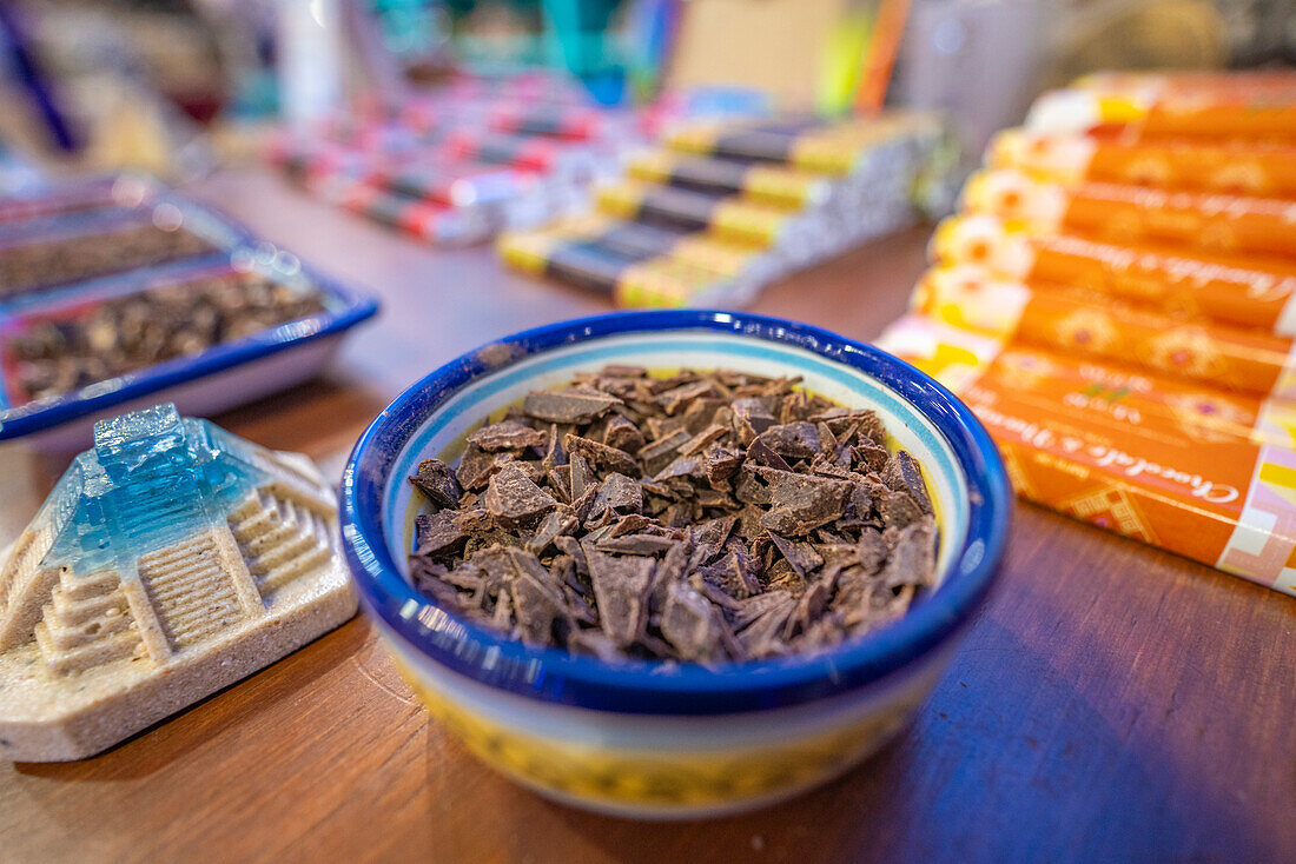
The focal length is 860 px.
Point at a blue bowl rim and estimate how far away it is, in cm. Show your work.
Position in the image: (682, 678)
Edge pixels: (345, 549), (1003, 538)
Apparent size = √((1003 − 345)² + (549 − 538)²) = 658 px
Actual size ≈ 11.1 cm
Distance from the camera = focal length × actual size ÷ apparent size = 860 × 11.1 ÷ 658 = 14.5 cm
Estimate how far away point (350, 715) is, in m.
0.20
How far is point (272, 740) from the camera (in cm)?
19.3
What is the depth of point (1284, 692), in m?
0.20
